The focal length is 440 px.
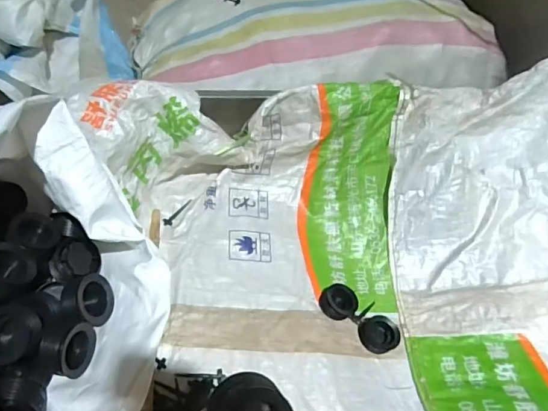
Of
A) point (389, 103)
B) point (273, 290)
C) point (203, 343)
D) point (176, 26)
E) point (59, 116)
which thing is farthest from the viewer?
point (176, 26)

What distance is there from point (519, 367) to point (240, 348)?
0.438 m

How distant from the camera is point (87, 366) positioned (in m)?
0.466

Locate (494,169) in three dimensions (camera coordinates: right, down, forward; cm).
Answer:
(40.0, -6.7, 89.7)

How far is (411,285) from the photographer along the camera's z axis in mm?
863

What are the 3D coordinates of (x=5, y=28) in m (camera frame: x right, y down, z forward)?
(-0.666, -0.443, 1.003)

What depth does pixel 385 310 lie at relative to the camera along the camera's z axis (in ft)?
2.773

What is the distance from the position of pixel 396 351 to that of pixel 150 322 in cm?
49.4

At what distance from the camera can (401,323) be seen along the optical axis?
82.0 cm

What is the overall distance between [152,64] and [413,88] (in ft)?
1.829

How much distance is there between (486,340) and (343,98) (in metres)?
0.488

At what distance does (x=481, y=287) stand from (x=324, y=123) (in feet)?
1.337

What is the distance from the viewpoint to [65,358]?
440 millimetres

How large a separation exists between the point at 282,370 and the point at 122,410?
34.7cm

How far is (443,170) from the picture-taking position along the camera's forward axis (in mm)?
873

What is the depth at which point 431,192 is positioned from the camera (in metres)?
0.876

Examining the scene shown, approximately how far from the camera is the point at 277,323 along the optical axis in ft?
2.499

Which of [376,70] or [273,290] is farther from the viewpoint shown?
[376,70]

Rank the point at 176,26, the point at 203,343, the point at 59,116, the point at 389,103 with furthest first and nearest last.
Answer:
the point at 176,26
the point at 389,103
the point at 203,343
the point at 59,116

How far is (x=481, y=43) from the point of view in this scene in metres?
1.104

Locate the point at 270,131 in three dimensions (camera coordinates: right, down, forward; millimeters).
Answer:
(-12, -149, 898)

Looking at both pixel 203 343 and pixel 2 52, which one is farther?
pixel 2 52
